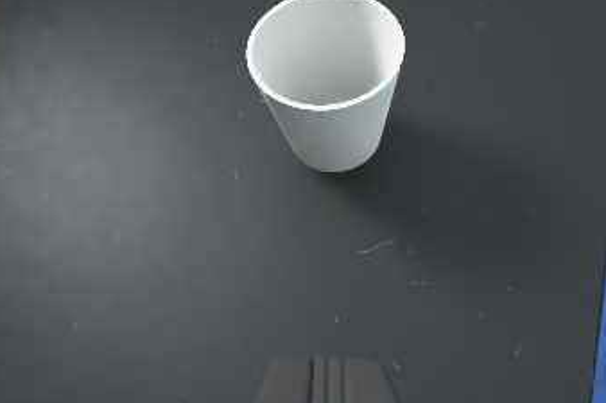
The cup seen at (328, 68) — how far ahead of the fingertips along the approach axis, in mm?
320 mm.
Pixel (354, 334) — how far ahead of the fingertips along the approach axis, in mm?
196 mm.
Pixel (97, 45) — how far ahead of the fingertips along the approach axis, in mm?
392 mm.
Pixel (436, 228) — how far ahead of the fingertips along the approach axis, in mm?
248 mm.
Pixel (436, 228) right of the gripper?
Yes.
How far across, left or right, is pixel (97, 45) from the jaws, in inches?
Close to 7.3 in to the left.
